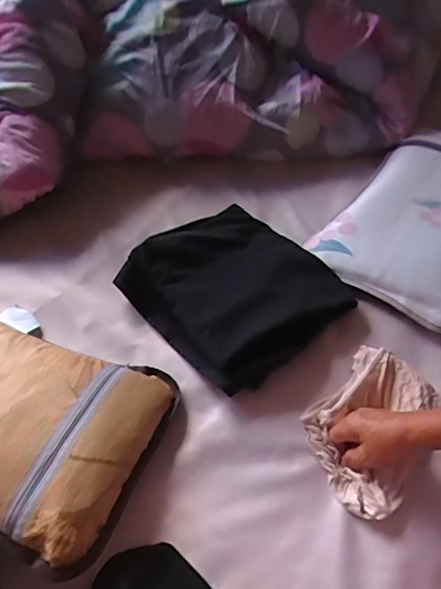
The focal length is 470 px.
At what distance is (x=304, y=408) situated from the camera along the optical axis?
61.3cm

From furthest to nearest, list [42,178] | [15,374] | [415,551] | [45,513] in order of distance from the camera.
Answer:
[42,178], [15,374], [415,551], [45,513]

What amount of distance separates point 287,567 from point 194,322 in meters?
0.31

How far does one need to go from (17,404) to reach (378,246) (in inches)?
22.03

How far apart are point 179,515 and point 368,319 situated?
36.8 centimetres

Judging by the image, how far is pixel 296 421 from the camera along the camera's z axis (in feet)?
1.95

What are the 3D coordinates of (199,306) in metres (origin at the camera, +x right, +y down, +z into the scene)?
(-0.028, 0.017, 0.653)

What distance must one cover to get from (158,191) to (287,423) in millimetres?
491

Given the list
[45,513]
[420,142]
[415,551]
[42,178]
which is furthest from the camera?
[420,142]

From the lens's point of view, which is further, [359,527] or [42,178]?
[42,178]

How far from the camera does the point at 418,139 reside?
901 millimetres

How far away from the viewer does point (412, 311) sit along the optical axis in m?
0.67

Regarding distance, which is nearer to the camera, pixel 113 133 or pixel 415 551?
pixel 415 551

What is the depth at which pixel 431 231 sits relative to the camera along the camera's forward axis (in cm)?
73.9

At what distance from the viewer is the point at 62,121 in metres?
0.80

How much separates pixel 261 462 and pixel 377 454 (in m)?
0.13

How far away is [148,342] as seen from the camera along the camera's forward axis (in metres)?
0.68

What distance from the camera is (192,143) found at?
2.850 feet

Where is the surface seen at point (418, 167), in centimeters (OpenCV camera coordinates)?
(34.3, -22.1, 81.6)

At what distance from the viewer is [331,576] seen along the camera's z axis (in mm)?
484

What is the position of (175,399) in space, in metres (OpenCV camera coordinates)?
(-0.057, 0.133, 0.602)

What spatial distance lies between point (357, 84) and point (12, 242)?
2.392 feet

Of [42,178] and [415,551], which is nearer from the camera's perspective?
[415,551]
